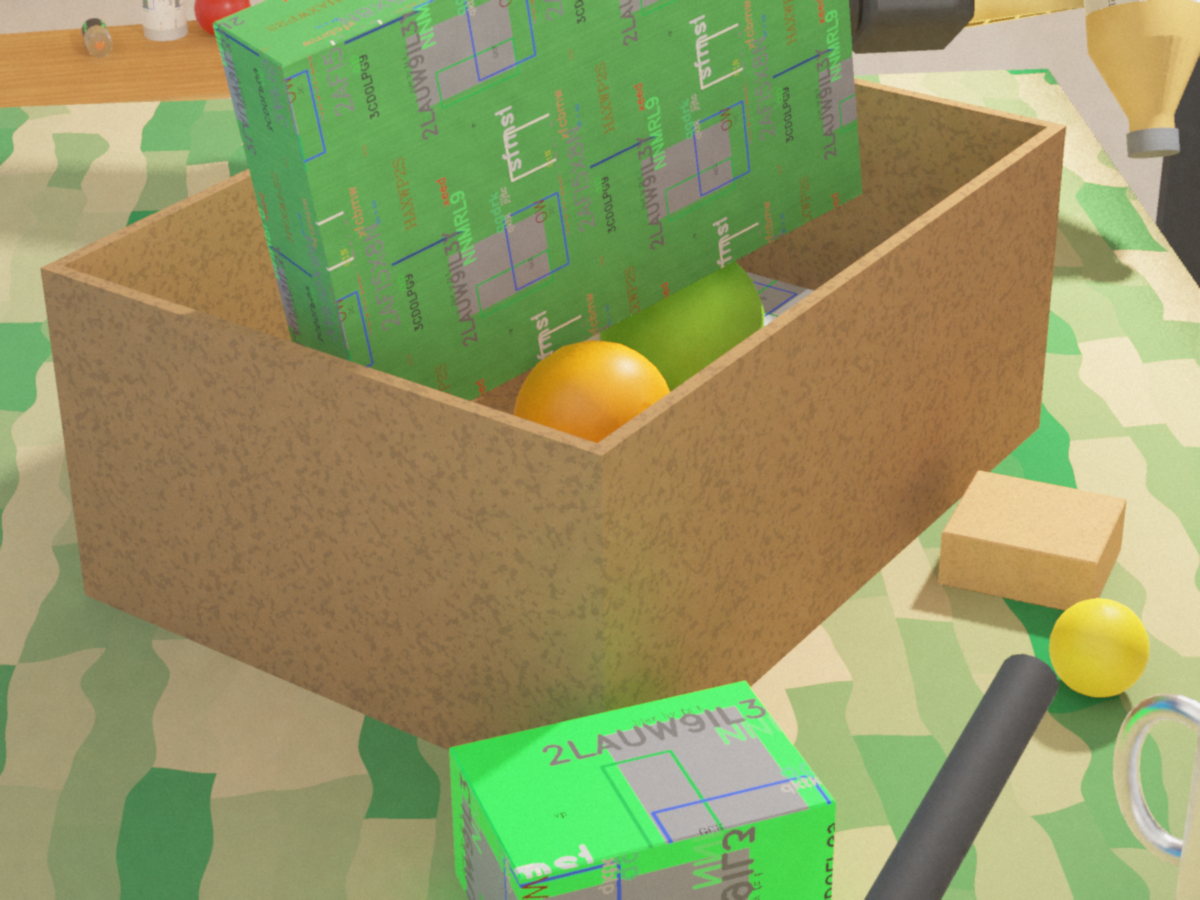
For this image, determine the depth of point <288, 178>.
Around 96.6cm.
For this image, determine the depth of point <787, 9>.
Around 106.6cm.
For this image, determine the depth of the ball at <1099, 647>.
Around 102.6cm.
